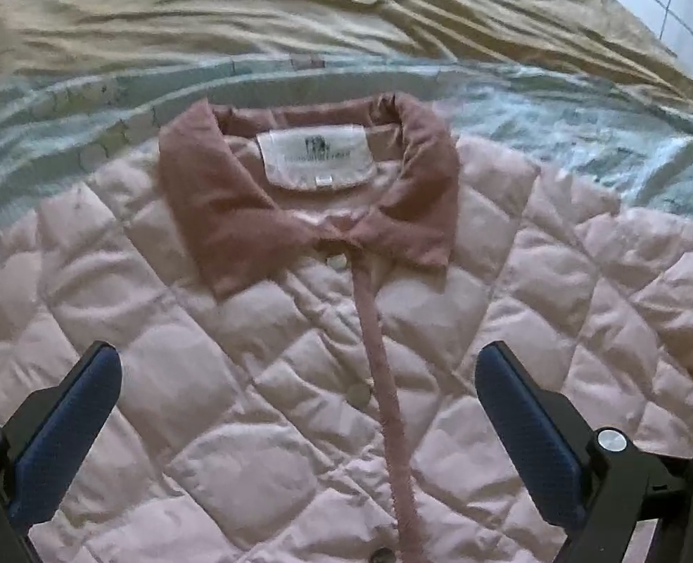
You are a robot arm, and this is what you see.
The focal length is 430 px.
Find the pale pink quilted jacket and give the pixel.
(267, 413)
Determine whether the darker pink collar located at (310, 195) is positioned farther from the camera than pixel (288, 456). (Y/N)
Y.
